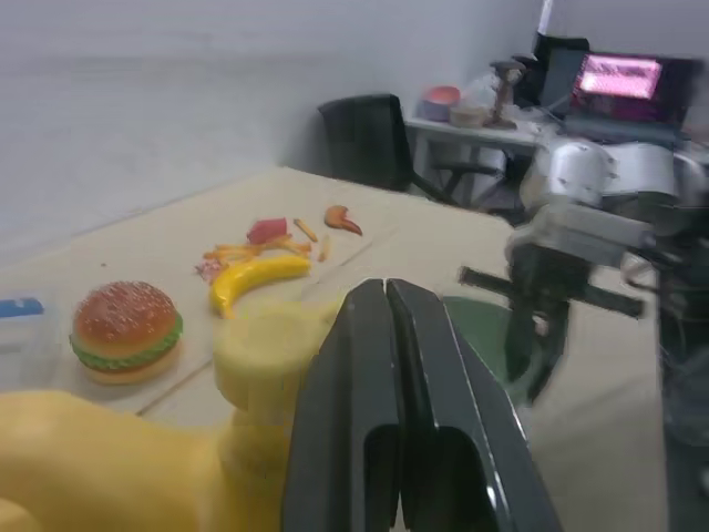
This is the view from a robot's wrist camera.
The point at (x=553, y=213) is at a depth of 27 cm.
Comparing the point at (x=597, y=236) with the point at (x=316, y=256), the object at greater depth is the point at (x=316, y=256).
The distance between the camera and the point at (x=598, y=223) comes out to 26 cm.
In this image, the depth of the point at (x=377, y=304) is roughly 8 cm.
